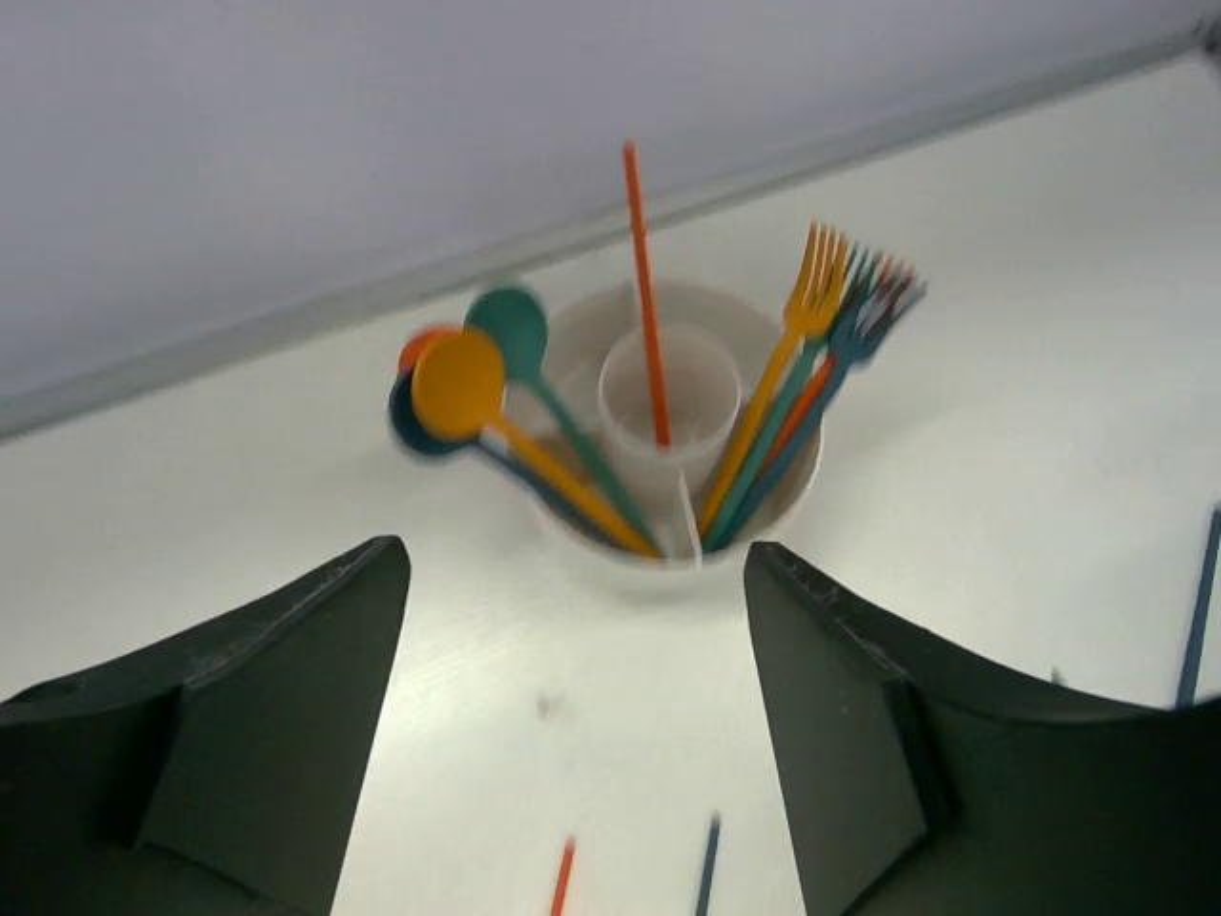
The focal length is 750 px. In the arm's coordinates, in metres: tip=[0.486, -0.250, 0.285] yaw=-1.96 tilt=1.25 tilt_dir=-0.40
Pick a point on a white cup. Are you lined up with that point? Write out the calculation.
White cup: at (683, 458)
Going straight down, the gripper lands at: (577, 678)
Gap right in the picture ≈ 0.047 m
Gap up in the picture ≈ 0.088 m
Picture right, in the arm's axes = (cos(yaw), sin(yaw)) = (cos(-1.96), sin(-1.96)) = (-0.379, -0.925)
Picture up, in the arm's axes = (-sin(yaw), cos(yaw)) = (0.925, -0.379)
Move = gap right × picture right + gap up × picture up = 0.047 × (-0.379, -0.925) + 0.088 × (0.925, -0.379) = (0.064, -0.077) m
Target = tip + move = (0.486, -0.250) + (0.064, -0.077) = (0.550, -0.327) m
Distance to move = √(0.064² + (-0.077)²) = 0.100 m
Lined up (within 0.02 m)? 0.100 ≥ 0.02, so no
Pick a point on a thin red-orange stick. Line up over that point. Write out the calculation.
Thin red-orange stick: at (569, 848)
Going straight down, the gripper lands at: (577, 678)
Gap right in the picture ≈ -0.003 m
Gap up in the picture ≈ -0.082 m
Picture right, in the arm's axes = (cos(yaw), sin(yaw)) = (cos(-1.96), sin(-1.96)) = (-0.379, -0.925)
Picture up, in the arm's axes = (-sin(yaw), cos(yaw)) = (0.925, -0.379)
Move = gap right × picture right + gap up × picture up = -0.003 × (-0.379, -0.925) + (-0.082) × (0.925, -0.379) = (-0.075, 0.034) m
Target = tip + move = (0.486, -0.250) + (-0.075, 0.034) = (0.411, -0.216) m
Distance to move = √((-0.075)² + 0.034²) = 0.082 m
Lined up to begin with (within 0.02 m)? 0.082 ≥ 0.02, so no
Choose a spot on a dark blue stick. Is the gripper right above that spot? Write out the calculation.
Dark blue stick: at (1189, 676)
Going straight down, the gripper lands at: (577, 678)
Gap right in the picture ≈ 0.326 m
Gap up in the picture ≈ 0.000 m
Picture right, in the arm's axes = (cos(yaw), sin(yaw)) = (cos(-1.96), sin(-1.96)) = (-0.379, -0.925)
Picture up, in the arm's axes = (-sin(yaw), cos(yaw)) = (0.925, -0.379)
Move = gap right × picture right + gap up × picture up = 0.326 × (-0.379, -0.925) + 0.000 × (0.925, -0.379) = (-0.124, -0.302) m
Target = tip + move = (0.486, -0.250) + (-0.124, -0.302) = (0.362, -0.552) m
Distance to move = √((-0.124)² + (-0.302)²) = 0.326 m
Lined up (within 0.02 m)? 0.326 ≥ 0.02, so no
